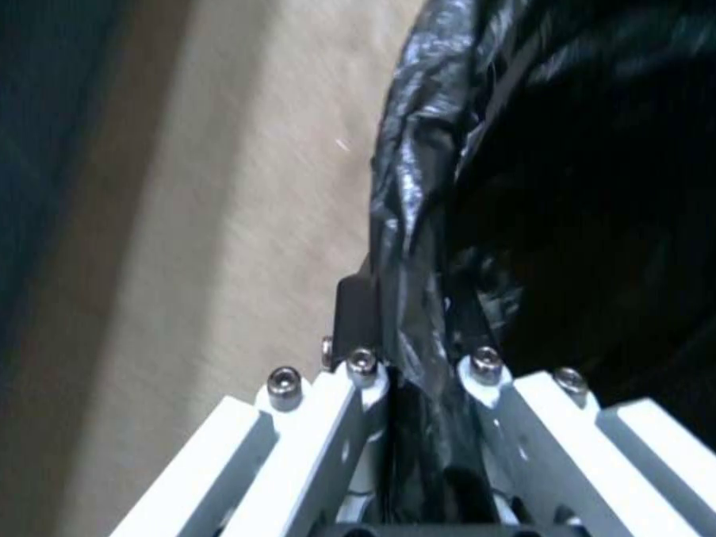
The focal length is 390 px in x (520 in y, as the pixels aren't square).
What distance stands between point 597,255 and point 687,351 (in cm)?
7.0

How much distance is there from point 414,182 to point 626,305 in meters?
0.18

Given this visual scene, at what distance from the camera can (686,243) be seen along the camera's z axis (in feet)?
0.67

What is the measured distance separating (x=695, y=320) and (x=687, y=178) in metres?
0.06

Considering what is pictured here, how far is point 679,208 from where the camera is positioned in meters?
0.20

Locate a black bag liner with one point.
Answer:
(537, 143)

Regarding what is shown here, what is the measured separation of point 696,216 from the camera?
198 mm

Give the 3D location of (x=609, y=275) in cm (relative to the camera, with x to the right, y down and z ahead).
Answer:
(14.0, 0.3, 21.2)

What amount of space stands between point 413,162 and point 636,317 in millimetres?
185

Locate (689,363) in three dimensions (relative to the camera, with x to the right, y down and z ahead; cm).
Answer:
(18.6, 4.0, 21.3)

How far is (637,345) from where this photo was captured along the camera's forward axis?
0.22 metres

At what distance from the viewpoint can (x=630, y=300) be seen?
8.51 inches

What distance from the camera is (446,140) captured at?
0.11 m

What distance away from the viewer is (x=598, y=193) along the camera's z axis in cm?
19.4

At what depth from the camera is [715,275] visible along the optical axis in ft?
0.67
